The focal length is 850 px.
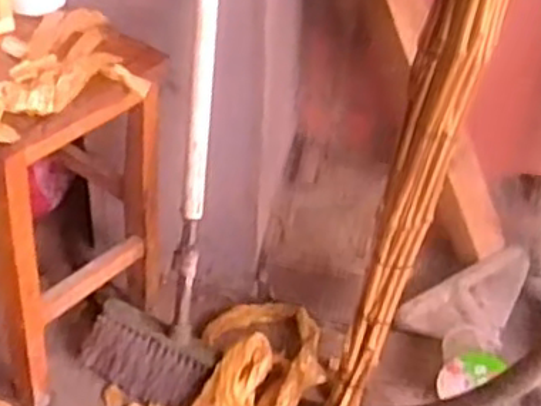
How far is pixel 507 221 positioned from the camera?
126.6cm

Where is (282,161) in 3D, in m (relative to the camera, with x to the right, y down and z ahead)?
(0.018, -0.062, 1.257)

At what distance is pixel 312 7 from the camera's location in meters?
1.17

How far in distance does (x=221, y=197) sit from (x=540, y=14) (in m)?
0.48

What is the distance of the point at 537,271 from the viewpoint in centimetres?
121.1

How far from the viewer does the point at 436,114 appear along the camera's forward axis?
85.2 centimetres

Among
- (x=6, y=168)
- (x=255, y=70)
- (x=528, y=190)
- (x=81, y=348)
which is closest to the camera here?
(x=6, y=168)

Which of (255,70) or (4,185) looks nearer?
(4,185)

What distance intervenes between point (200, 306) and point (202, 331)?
0.07 meters

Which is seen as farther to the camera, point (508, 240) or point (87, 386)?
point (508, 240)

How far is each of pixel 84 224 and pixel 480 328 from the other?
0.58 m

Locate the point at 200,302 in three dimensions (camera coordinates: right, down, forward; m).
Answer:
(-0.099, 0.139, 1.204)

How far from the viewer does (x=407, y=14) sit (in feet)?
3.45

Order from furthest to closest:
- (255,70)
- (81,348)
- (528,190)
(528,190)
(81,348)
(255,70)

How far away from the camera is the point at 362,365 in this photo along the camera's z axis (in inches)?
37.69

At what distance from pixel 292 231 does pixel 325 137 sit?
7.34 inches

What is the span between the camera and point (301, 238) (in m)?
1.17

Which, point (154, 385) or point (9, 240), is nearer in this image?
point (9, 240)

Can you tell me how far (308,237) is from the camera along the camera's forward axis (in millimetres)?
1167

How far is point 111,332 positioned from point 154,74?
1.117ft

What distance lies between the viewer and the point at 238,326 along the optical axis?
3.757 feet

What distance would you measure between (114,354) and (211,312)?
17.4 centimetres

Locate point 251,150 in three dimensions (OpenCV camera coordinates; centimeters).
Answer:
(-2.4, -6.5, 104.4)
